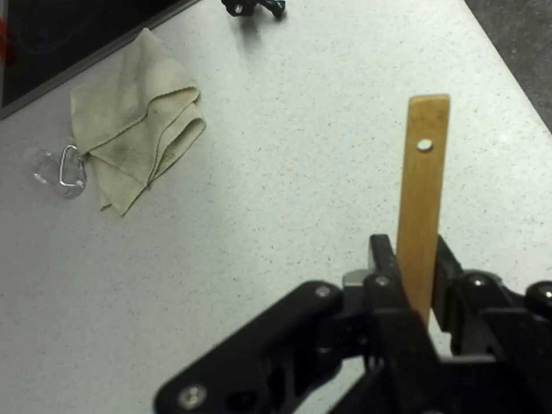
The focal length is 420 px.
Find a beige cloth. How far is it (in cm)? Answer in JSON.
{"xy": [138, 124], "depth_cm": 44.9}
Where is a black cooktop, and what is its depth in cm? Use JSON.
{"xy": [67, 32], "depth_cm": 57.4}
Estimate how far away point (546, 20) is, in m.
1.192
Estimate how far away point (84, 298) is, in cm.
41.0
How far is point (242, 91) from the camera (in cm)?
42.3
